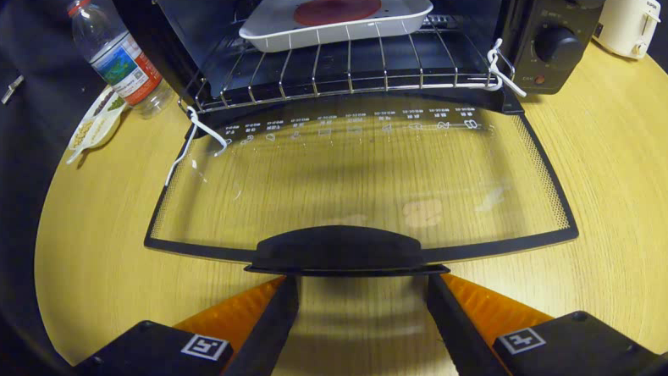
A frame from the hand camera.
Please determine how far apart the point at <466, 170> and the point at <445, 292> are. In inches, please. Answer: 4.0 inches
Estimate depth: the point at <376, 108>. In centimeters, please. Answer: 20.8 centimeters
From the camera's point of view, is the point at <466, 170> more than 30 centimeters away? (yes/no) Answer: No
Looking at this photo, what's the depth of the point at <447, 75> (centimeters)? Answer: 16.9 centimeters
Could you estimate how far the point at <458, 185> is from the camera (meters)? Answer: 0.172 meters
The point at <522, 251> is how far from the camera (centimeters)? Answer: 14.4 centimeters
